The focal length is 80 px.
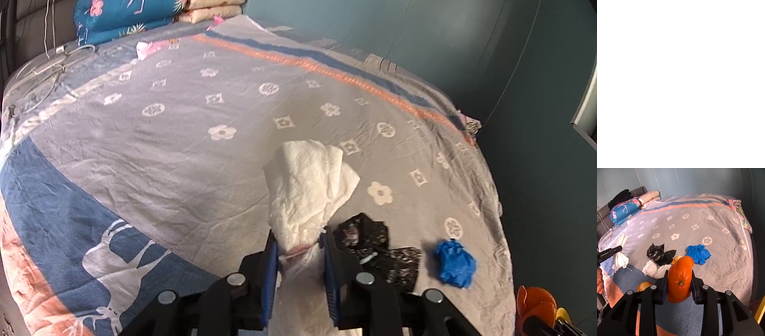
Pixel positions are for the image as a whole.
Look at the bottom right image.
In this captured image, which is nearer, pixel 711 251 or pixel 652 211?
pixel 711 251

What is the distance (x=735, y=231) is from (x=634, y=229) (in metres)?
0.745

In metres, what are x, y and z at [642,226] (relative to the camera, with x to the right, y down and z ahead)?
(-0.326, -0.210, 0.588)

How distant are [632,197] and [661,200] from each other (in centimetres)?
72.0

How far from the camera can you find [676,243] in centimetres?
35.6

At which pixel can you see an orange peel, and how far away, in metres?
[679, 280], 0.091 metres

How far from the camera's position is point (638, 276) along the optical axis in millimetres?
268

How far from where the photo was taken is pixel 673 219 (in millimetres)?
518

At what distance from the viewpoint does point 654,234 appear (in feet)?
1.513

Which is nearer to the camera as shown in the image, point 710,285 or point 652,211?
point 710,285

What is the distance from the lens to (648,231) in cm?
51.6

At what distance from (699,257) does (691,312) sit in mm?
164

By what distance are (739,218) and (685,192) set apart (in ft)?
4.845

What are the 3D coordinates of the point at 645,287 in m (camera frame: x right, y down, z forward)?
(-0.112, 0.111, 0.216)

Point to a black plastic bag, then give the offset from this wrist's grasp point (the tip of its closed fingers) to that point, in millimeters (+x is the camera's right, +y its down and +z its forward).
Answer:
(659, 254), offset (-77, -26, 158)

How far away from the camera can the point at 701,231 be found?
0.367 meters

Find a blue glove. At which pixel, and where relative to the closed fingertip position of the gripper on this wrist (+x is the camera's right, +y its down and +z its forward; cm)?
(698,253), offset (5.7, -3.0, 12.1)

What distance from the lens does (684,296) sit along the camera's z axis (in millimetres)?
89

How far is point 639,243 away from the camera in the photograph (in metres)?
0.441

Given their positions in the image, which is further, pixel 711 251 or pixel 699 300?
pixel 711 251
